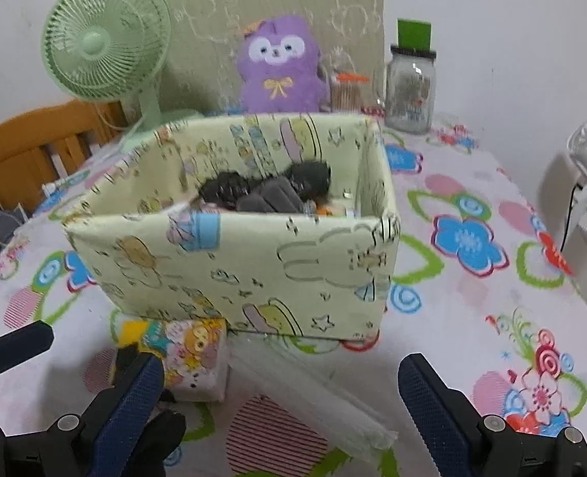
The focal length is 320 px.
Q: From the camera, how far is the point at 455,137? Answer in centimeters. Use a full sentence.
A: The camera sees the point at 455,137 at a depth of 46.4 centimeters.
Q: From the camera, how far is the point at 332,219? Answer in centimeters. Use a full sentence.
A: The point at 332,219 is at a depth of 13.7 centimeters.
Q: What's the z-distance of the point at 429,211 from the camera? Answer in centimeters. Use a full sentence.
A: In this image, the depth of the point at 429,211 is roughly 30.5 centimeters.
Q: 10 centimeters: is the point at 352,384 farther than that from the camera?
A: yes
